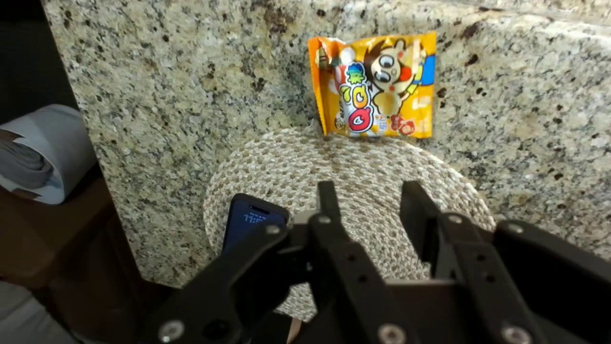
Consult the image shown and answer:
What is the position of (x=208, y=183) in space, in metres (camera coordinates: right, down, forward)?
(-0.128, 0.014, 0.448)

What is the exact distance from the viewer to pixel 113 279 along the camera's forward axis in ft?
5.256

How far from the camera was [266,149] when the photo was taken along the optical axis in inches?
15.49

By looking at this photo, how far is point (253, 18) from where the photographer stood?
31.5 centimetres

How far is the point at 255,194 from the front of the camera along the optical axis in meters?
0.436

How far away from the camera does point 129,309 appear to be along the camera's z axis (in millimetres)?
1710

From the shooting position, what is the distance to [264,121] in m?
0.379

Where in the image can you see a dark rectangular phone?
[246, 222]

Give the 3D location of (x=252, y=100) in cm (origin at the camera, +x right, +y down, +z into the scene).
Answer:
(-5.9, -7.5, 36.6)

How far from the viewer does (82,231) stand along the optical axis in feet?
4.752

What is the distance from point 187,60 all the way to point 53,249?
1.373 metres

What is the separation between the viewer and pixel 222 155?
0.418m

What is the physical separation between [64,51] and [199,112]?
15.9cm

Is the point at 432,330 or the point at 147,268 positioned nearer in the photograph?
the point at 432,330

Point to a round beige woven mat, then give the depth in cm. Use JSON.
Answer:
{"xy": [281, 162], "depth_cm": 40.2}

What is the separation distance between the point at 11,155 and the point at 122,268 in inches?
25.79

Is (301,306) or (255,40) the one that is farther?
(255,40)

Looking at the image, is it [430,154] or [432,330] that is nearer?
[432,330]

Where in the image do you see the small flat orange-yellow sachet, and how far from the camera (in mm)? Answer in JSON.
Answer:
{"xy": [376, 88], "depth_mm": 306}
